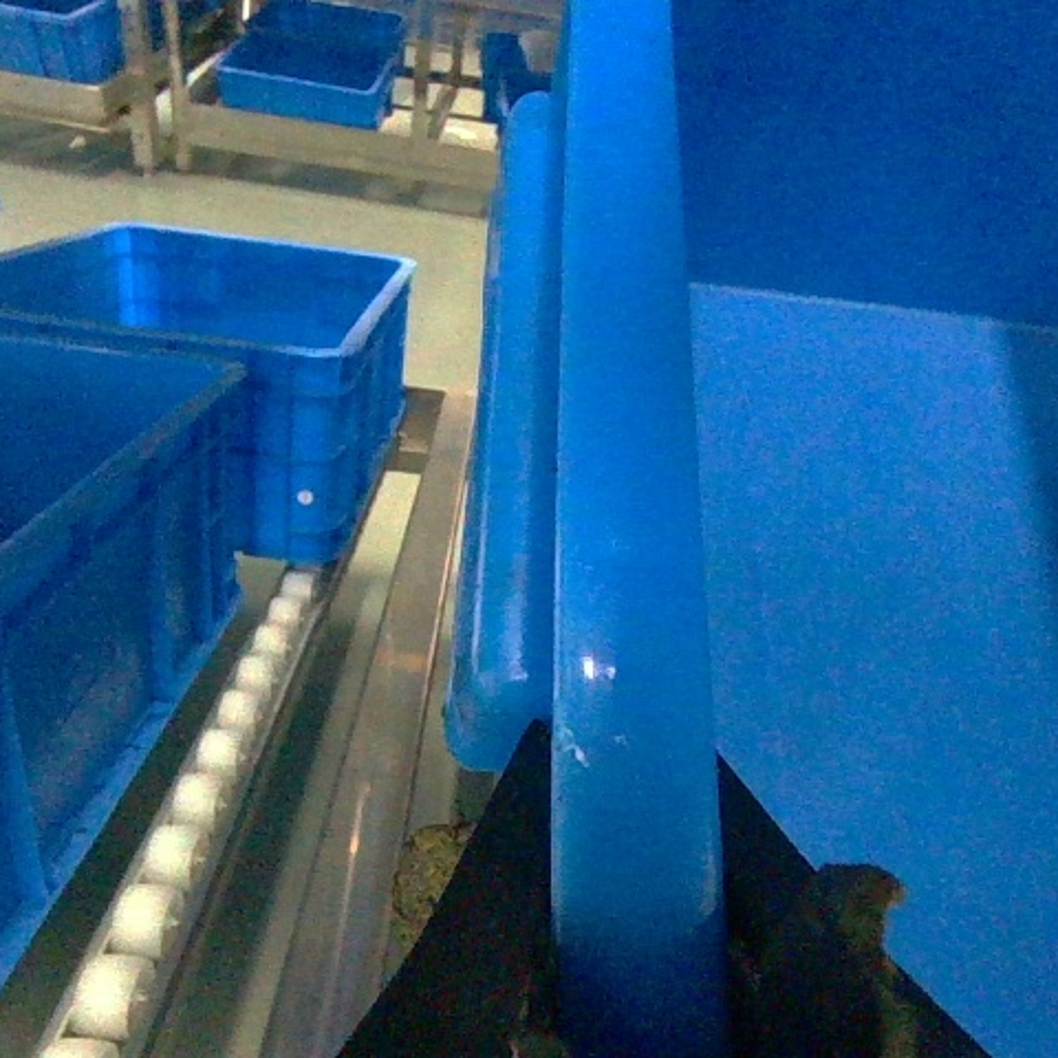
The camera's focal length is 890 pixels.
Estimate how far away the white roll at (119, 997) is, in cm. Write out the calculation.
Actual size ≈ 2.6 cm
Opposite edges: (77, 985), (142, 1005)
Size in pixels = √((142 − 77)² + (1005 − 985)²) = 68 px
Distance from the camera = focal length × actual size / size in pixels = 890 × 2.6 / 68 = 34.0 cm
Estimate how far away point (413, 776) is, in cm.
44.5
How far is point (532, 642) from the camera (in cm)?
9.3
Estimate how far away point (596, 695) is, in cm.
7.9
